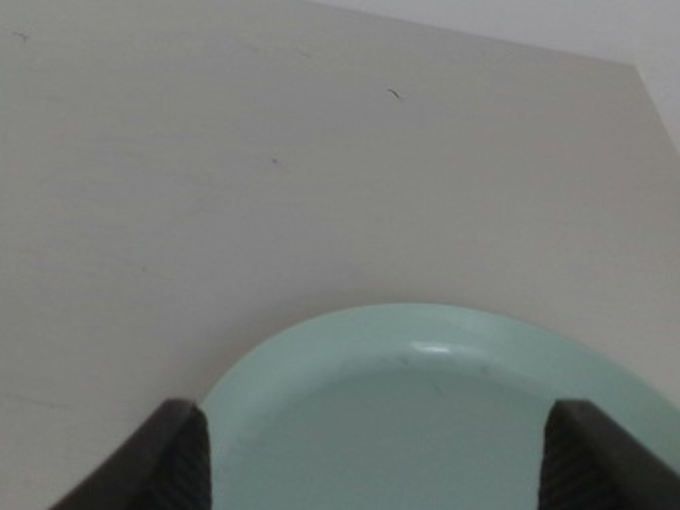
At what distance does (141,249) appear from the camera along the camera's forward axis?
0.370 meters

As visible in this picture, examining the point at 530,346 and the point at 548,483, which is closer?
the point at 548,483

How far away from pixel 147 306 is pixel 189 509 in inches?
9.78

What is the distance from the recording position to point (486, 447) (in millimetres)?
313

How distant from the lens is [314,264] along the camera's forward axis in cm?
38.3

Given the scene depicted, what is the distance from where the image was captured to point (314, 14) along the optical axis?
0.591 metres

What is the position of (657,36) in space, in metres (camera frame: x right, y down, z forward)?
(0.219, -0.151, 0.618)

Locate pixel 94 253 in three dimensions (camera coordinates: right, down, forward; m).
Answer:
(-0.099, -0.001, 0.362)

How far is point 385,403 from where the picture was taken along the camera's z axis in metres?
0.320

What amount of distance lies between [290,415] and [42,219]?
0.143 m

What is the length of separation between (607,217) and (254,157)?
0.182 m

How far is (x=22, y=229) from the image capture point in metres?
0.366

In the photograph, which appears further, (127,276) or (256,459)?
(127,276)

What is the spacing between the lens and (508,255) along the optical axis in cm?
41.6

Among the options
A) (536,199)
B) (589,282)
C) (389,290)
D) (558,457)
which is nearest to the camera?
(558,457)

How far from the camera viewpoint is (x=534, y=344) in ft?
1.116

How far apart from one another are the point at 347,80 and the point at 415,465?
0.286 metres

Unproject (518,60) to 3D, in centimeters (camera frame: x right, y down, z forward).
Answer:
(12.0, -13.1, 59.9)

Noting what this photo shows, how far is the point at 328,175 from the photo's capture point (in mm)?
440

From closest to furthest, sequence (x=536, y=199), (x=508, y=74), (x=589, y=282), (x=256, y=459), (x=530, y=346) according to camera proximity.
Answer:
(x=256, y=459) → (x=530, y=346) → (x=589, y=282) → (x=536, y=199) → (x=508, y=74)

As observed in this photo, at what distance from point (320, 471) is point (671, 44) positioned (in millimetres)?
459

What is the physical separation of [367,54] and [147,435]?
0.484m

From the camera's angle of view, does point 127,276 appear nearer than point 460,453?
No
